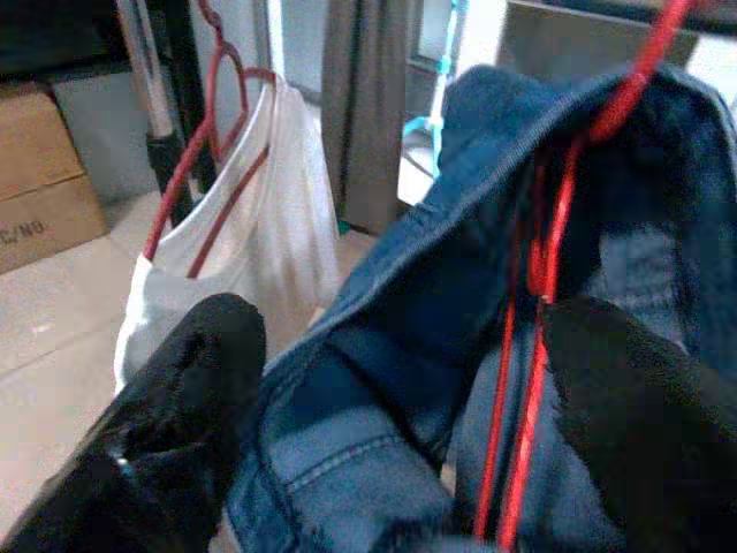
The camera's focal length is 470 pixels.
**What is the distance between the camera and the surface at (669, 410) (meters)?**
I'd say 0.067 meters.

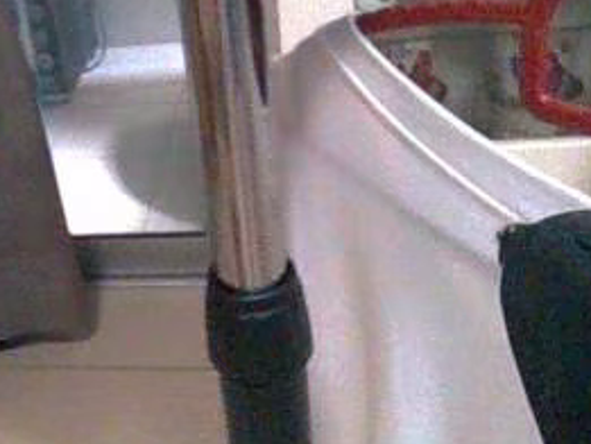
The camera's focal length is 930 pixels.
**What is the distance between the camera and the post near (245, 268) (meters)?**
I'd say 0.262 meters.

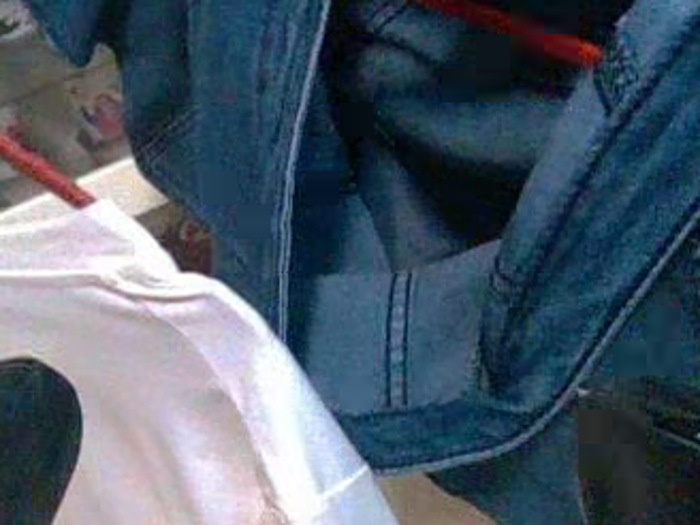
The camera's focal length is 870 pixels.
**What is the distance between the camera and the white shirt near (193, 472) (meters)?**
I'd say 0.261 meters.

